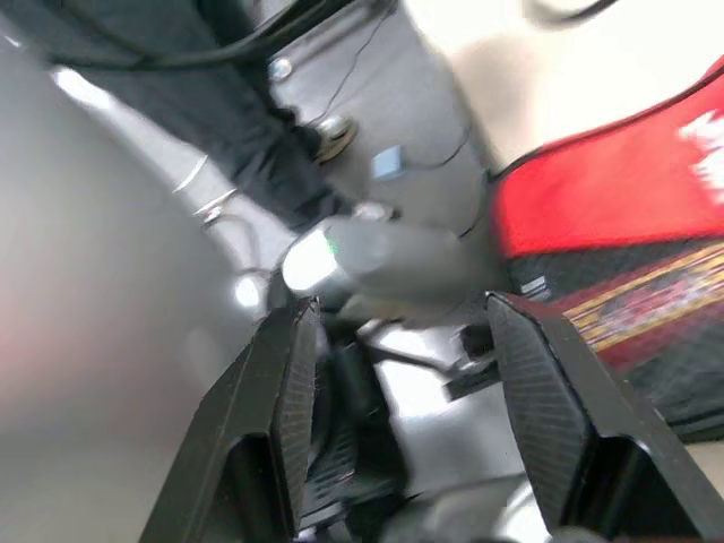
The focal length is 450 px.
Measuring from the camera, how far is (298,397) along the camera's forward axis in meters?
0.078

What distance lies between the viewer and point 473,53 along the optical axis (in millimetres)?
260

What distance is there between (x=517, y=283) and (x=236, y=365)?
16.4 cm

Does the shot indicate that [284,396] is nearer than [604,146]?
Yes

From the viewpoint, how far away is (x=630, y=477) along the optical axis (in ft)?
0.201

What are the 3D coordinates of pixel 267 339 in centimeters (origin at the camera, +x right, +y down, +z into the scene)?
(-1.6, 1.2, 8.0)

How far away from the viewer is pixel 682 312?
17.5 centimetres

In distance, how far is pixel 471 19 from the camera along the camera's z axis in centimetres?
26.9

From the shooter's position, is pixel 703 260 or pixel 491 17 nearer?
pixel 703 260

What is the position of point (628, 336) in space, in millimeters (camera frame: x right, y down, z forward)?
(111, 26, 181)

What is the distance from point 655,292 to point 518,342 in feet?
0.434

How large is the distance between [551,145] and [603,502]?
184 mm

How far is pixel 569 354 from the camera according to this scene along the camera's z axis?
2.86 inches

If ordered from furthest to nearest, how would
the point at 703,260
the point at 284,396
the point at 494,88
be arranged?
the point at 494,88, the point at 703,260, the point at 284,396

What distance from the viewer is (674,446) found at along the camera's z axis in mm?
61

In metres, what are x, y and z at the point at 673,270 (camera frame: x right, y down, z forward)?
(0.129, -0.001, 0.180)

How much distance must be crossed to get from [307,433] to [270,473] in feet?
0.056

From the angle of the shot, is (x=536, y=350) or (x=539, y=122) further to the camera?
(x=539, y=122)

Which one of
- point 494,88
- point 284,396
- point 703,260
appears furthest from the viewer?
point 494,88

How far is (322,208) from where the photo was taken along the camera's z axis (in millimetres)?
1039

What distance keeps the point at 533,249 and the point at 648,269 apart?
0.046 m

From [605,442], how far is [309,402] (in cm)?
5.1

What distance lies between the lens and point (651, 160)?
0.193 metres
